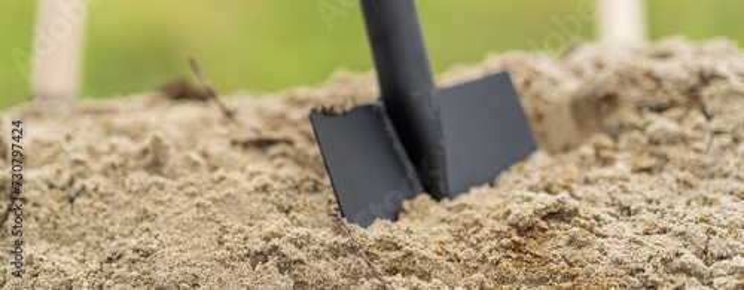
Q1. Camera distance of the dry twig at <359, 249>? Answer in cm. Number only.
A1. 60.3

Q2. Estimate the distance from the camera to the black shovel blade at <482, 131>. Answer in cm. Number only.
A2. 73.7

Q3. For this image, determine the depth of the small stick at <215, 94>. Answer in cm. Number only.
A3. 78.6

